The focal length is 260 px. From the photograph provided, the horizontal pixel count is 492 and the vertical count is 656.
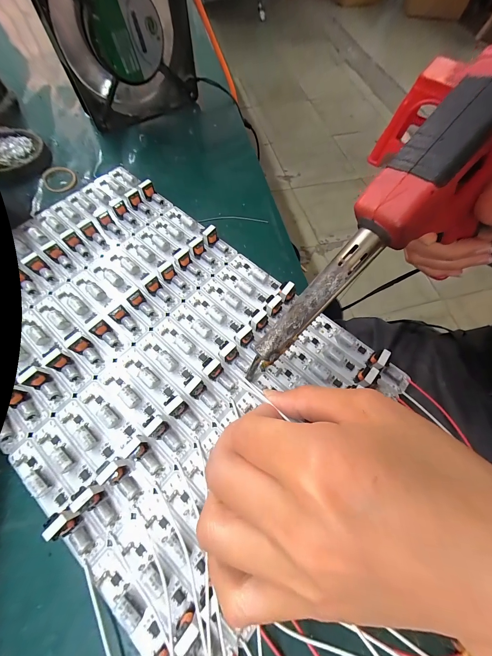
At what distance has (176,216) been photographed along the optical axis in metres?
0.22

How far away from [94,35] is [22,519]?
1.192 feet

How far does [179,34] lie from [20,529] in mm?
424

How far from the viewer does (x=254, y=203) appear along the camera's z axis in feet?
0.76

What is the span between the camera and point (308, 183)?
55.18 inches

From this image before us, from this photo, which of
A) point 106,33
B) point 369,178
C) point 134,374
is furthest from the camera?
point 369,178

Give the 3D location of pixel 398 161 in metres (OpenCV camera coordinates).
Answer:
(0.068, -0.075, 0.115)

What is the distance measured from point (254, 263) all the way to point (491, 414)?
258 millimetres

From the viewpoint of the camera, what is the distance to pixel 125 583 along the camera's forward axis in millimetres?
124

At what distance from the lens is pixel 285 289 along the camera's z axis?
178 millimetres

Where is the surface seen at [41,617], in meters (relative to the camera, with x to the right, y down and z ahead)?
(-0.095, 0.135, 0.120)

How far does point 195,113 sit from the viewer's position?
0.30 metres

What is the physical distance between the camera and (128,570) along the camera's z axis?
0.13m

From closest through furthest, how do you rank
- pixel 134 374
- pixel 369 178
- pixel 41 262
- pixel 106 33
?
pixel 134 374 → pixel 41 262 → pixel 106 33 → pixel 369 178

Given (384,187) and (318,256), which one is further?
(318,256)

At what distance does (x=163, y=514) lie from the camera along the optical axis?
0.14 metres

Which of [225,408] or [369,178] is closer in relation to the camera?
[225,408]

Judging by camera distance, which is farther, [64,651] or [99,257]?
[99,257]

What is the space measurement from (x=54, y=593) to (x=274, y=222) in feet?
0.87

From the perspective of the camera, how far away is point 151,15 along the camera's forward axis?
23.0 centimetres

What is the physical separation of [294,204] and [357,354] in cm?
134.3

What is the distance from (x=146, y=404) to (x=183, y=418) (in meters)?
0.03

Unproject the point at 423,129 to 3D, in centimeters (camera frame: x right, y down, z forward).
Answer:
(7.7, -8.7, 11.2)
